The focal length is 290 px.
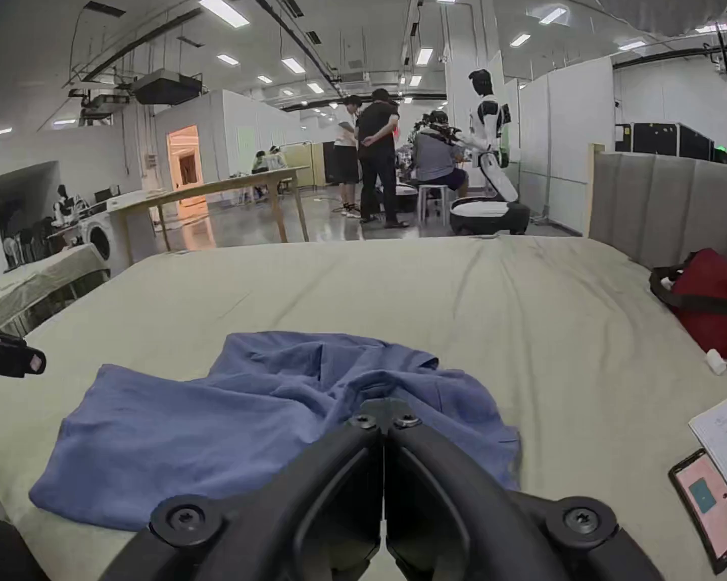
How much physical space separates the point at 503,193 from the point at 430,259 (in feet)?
6.250

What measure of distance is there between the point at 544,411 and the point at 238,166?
7779 millimetres

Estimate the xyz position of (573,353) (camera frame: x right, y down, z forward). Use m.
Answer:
(0.323, 0.101, 0.359)

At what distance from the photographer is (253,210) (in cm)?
571.4

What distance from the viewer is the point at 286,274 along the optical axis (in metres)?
0.777

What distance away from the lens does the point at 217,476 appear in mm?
234

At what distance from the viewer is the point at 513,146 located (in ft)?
10.881

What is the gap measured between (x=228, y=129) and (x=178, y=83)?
178.4cm

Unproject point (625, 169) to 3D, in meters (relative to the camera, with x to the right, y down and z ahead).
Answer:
(0.834, -0.385, 0.600)

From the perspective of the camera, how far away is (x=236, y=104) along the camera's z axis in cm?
587.1

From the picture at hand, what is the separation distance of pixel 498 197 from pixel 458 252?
6.247 feet

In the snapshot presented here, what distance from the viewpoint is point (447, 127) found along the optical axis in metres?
1.946

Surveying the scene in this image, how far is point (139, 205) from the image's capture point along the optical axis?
1.786m

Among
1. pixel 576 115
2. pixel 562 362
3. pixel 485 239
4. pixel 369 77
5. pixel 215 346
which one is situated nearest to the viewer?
pixel 562 362

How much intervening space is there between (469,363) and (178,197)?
221.0 cm

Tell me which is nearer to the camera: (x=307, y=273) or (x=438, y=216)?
(x=307, y=273)

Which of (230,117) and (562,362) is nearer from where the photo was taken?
(562,362)

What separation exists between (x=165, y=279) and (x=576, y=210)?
3217 mm

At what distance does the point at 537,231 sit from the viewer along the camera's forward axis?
254.5 centimetres

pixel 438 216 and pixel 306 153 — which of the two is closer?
pixel 438 216

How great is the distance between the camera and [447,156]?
8.664 feet

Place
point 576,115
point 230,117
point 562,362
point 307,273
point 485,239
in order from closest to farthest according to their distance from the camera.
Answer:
point 562,362
point 307,273
point 485,239
point 576,115
point 230,117

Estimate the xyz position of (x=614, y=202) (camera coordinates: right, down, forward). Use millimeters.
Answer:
(845, -294, 686)
